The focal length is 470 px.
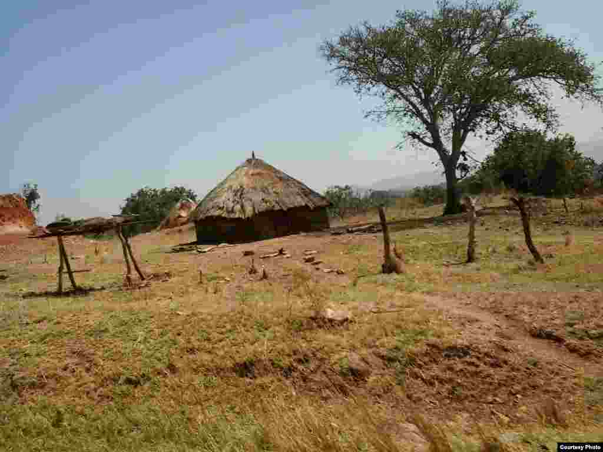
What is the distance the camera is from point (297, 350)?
6.68 m

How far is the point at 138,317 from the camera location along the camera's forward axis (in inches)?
307

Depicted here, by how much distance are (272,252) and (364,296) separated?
6.53m

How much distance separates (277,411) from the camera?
17.5 ft

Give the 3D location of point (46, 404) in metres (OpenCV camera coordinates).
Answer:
(-3.28, 2.29, 6.00)

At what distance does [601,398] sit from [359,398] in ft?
8.87

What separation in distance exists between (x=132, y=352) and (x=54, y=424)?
1423 millimetres

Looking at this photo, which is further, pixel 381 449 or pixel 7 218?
pixel 7 218

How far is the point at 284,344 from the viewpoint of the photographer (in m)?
6.81

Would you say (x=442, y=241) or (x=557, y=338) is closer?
(x=557, y=338)

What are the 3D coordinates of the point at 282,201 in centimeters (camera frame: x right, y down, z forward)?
(-77, -98, 1875)

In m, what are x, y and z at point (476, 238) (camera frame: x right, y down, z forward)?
(5.29, 0.38, 14.09)

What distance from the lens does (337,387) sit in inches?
238

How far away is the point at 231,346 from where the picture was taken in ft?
22.7

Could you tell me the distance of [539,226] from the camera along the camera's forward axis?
1603cm

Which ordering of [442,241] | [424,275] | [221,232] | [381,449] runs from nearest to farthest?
[381,449] < [424,275] < [442,241] < [221,232]

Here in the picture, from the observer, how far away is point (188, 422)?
548 cm

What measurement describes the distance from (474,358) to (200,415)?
3630 millimetres

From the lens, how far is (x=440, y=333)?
665 centimetres

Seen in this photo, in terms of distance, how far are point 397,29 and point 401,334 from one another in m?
17.7

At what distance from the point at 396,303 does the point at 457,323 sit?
3.86 feet

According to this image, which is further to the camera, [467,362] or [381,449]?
[467,362]

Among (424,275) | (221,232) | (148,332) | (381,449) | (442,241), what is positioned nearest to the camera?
(381,449)
